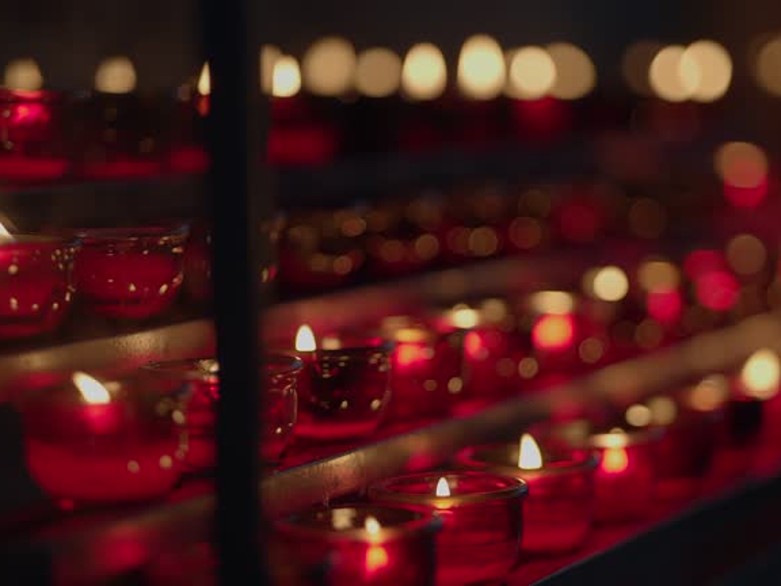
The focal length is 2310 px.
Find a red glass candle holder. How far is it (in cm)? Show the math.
Pixel: (102, 441)
Edge pixels: (25, 436), (179, 445)
Size in the image = sqrt((179 - 25)**2 + (445 - 436)**2) = 154 px
Real size ~ 6.3 cm
Depth = focal length * real size / size in the image = 2310 * 6.3 / 154 = 94.5 cm
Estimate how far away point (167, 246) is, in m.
0.985
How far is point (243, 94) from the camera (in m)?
0.872
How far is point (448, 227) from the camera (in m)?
1.304
